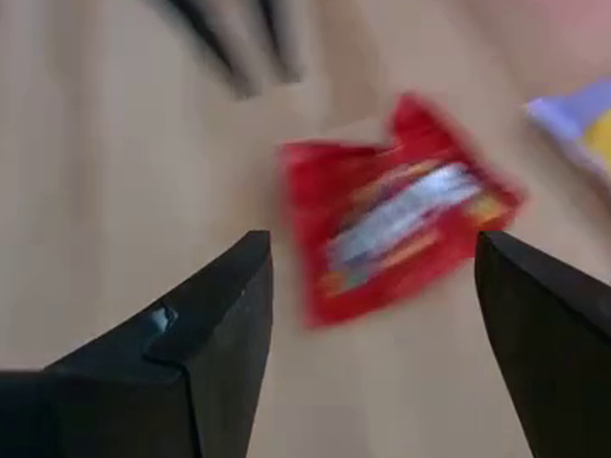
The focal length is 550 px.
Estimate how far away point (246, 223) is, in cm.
20.9
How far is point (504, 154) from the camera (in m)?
0.218
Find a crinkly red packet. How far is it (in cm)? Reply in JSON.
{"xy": [394, 204], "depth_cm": 19.7}
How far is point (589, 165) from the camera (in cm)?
20.8
